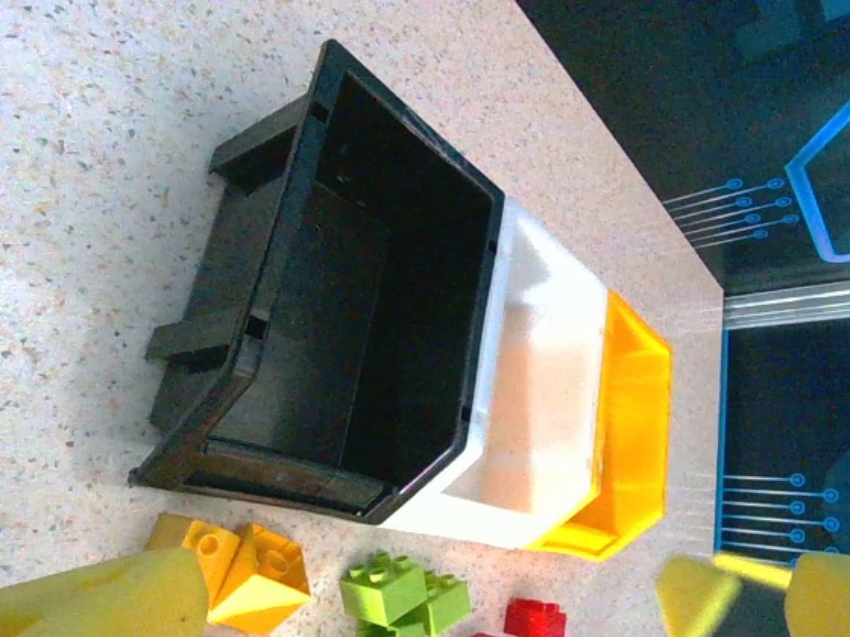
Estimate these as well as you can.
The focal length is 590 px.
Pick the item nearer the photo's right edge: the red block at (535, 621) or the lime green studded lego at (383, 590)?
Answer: The red block.
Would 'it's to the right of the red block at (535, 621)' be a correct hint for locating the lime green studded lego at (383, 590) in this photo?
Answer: No.
